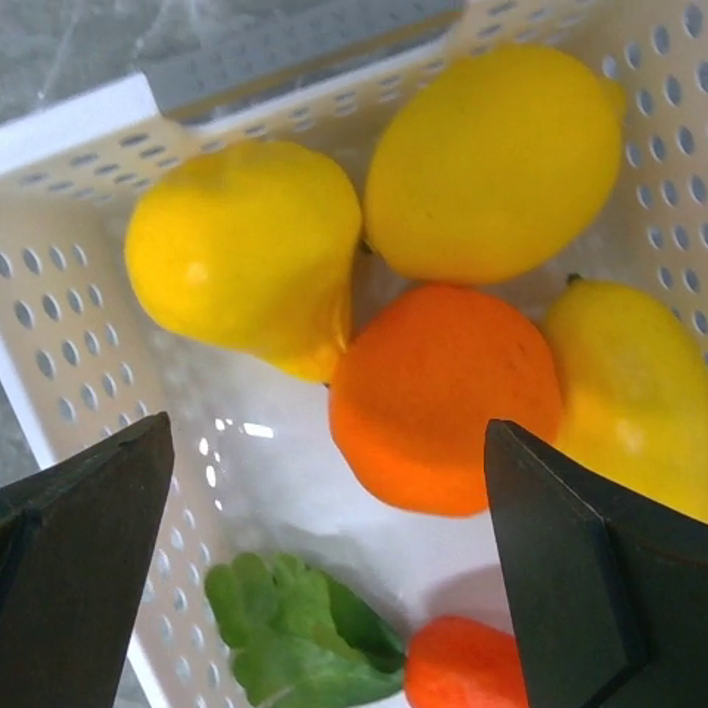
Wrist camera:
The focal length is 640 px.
Question: Viewed in portrait after a clockwise quarter-turn, does the yellow lemon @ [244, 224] lie toward the bottom or top?
Answer: top

Question: Nudging the yellow lemon so it sits nearer the image's vertical centre line means moving it which way, left or right?
Answer: right

